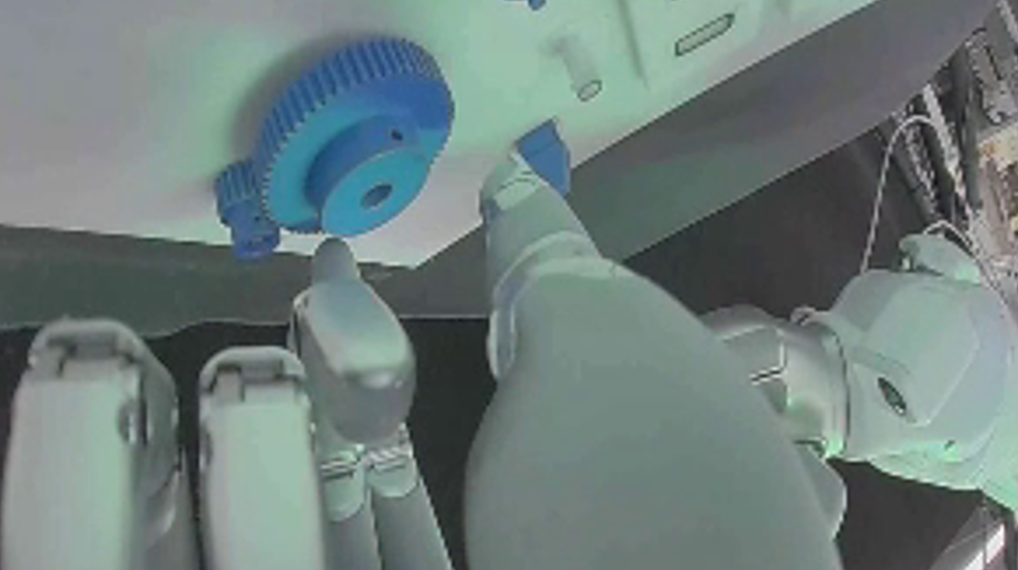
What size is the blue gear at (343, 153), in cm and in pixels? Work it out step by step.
Real size ≈ 5.7 cm
Edges: (301, 232), (403, 41)
Size in pixels = √((403 − 301)² + (232 − 41)²) = 217 px
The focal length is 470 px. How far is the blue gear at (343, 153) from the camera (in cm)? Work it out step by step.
Distance = focal length × real size / size in pixels = 470 × 5.7 / 217 = 12.3 cm
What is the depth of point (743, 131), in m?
0.301
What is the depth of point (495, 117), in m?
0.181
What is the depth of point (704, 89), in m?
0.217
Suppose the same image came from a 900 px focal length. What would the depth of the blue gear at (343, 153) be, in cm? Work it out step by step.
Distance = focal length × real size / size in pixels = 900 × 5.7 / 217 = 23.6 cm
